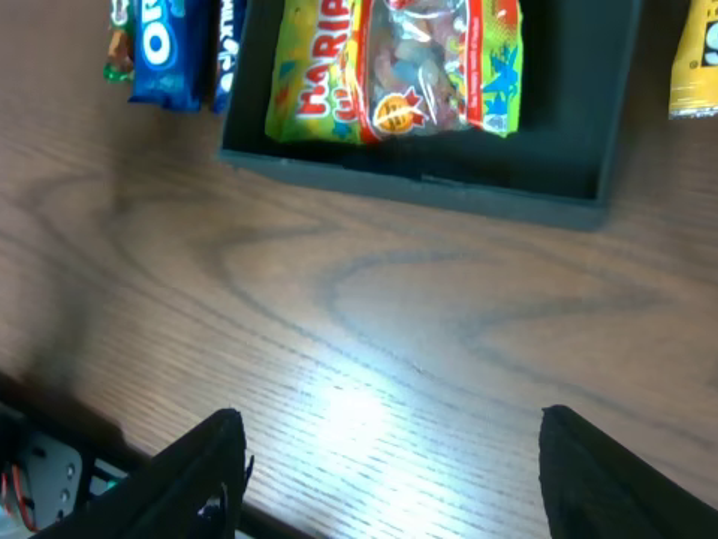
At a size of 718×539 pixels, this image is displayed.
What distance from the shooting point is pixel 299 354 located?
33.1 centimetres

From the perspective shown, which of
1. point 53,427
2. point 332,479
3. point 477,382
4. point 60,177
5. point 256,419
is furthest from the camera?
point 60,177

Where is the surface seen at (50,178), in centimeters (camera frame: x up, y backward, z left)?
(7.9, -43.6, 26.9)

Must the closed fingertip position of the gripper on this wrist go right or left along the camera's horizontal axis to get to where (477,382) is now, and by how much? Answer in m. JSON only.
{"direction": "right", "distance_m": 0.066}

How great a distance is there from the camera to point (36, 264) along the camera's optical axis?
43.7cm

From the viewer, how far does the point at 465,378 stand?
287 millimetres

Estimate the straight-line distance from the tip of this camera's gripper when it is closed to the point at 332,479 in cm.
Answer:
24.6

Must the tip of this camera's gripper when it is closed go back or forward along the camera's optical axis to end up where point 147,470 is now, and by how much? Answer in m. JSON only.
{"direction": "back", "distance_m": 0.025}

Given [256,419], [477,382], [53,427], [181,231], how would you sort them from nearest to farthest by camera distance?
1. [477,382]
2. [256,419]
3. [181,231]
4. [53,427]

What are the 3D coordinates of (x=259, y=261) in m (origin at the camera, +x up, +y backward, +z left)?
(0.006, -0.347, 0.069)

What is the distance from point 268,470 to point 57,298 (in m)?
0.241

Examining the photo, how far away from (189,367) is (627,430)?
0.962 feet

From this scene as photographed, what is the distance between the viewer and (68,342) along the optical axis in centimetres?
41.7

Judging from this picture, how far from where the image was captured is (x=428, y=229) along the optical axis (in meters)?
0.300

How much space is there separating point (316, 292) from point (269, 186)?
84 millimetres

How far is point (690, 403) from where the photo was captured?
0.788 ft

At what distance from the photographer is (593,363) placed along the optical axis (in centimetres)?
25.9

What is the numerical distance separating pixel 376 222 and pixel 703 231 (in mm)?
184

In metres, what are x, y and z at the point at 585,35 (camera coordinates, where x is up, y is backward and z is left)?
(0.134, -0.269, -0.130)

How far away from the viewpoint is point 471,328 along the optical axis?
287mm

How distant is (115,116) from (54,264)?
137mm

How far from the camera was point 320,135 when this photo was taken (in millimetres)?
308

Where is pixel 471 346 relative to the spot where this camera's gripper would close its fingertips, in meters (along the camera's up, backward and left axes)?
(-0.011, -0.191, -0.062)

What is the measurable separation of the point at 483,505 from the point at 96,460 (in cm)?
28.4

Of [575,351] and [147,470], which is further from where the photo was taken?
[575,351]

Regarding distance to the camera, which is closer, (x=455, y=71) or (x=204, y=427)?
(x=204, y=427)

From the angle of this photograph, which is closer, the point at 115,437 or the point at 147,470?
the point at 147,470
